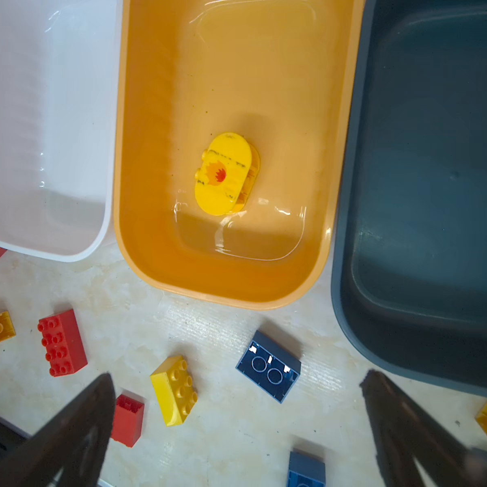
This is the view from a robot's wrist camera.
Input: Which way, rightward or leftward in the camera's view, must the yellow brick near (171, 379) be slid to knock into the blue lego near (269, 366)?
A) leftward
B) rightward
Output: B
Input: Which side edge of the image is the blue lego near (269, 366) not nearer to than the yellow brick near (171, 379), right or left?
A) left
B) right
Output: A
